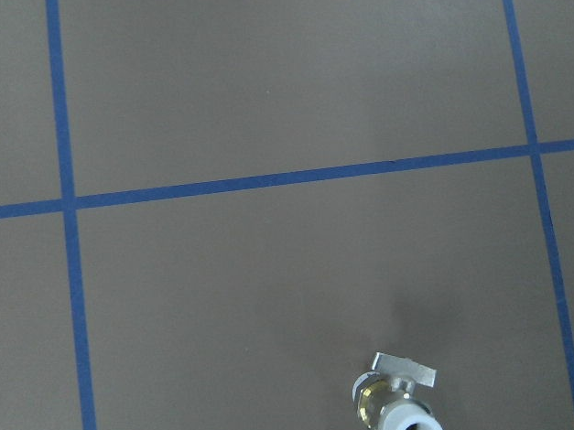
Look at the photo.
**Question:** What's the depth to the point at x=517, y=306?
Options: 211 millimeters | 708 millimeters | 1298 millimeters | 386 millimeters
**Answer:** 386 millimeters

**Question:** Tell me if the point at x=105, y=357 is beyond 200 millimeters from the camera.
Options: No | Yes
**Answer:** Yes

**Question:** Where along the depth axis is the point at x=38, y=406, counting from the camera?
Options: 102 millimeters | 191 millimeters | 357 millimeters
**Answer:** 357 millimeters

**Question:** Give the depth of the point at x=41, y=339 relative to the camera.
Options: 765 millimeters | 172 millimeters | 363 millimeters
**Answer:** 363 millimeters

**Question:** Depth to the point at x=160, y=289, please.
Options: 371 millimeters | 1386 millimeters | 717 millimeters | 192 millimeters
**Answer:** 371 millimeters

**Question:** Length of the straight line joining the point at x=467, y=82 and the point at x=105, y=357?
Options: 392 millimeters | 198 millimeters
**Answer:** 392 millimeters

